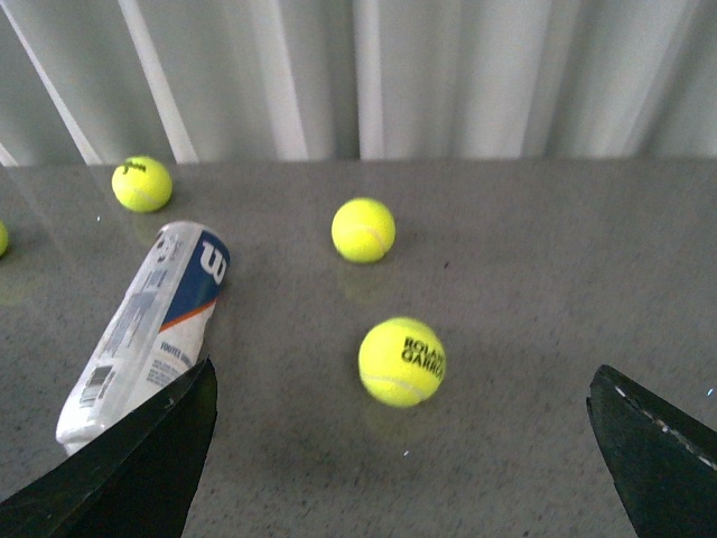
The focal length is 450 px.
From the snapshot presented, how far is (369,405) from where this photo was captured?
14.19 inches

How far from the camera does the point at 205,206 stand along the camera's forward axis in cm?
58.8

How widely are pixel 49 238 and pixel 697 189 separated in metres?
0.819

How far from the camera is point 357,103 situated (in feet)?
1.988

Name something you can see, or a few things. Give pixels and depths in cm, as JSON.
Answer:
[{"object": "can", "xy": [146, 319], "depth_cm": 34.8}]

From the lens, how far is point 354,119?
63.8 centimetres

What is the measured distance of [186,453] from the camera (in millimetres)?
86

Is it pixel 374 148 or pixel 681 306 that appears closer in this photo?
pixel 681 306

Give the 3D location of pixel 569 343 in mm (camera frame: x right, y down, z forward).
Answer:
(189, 62, 397)

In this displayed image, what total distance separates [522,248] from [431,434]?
25.0cm

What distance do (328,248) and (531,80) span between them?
33.3cm

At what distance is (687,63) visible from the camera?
568mm

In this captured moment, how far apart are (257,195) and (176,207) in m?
0.107

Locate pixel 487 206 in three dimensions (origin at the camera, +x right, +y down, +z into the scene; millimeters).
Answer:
(161, -84, 555)

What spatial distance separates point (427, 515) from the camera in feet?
0.985

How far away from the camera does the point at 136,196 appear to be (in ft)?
1.779

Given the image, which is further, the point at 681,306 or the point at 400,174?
the point at 400,174

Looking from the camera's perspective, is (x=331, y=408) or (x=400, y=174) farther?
(x=400, y=174)
